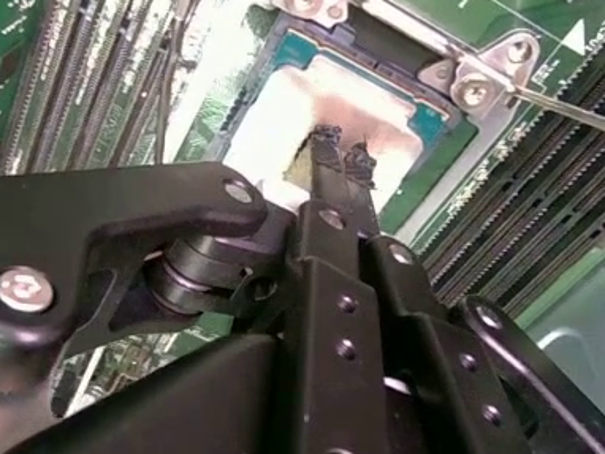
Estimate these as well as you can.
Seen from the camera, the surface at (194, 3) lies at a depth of 14.6 centimetres.
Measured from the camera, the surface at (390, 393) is 9.2 centimetres away.
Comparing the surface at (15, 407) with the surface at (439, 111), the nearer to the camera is the surface at (15, 407).
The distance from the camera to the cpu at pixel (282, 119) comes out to 15.6 centimetres.
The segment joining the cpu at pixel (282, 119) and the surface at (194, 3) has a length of 3.4 centimetres.
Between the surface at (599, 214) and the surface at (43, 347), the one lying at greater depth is the surface at (599, 214).
